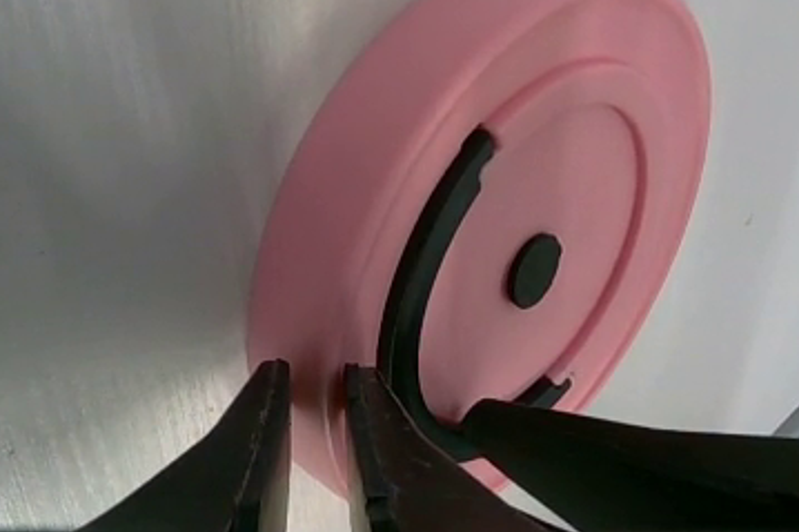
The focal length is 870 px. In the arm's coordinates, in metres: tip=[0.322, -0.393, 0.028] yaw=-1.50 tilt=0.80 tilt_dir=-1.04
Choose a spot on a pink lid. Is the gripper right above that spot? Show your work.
Pink lid: pixel (564, 54)
Going straight down, the gripper lands at: (321, 385)
Gap right in the image ≈ 0.053 m
Gap up in the image ≈ 0.049 m
Image right, in the arm's axes = (cos(yaw), sin(yaw)) = (cos(-1.50), sin(-1.50)) = (0.071, -0.997)
Image up, in the arm's axes = (-sin(yaw), cos(yaw)) = (0.997, 0.071)
Move = gap right × image right + gap up × image up = 0.053 × (0.071, -0.997) + 0.049 × (0.997, 0.071) = (0.053, -0.049) m
New position = tip + move = (0.322, -0.393) + (0.053, -0.049) = (0.375, -0.442) m
Distance to move = √(0.053² + (-0.049)²) = 0.072 m
Lined up (within 0.02 m)? 0.072 ≥ 0.02, so no
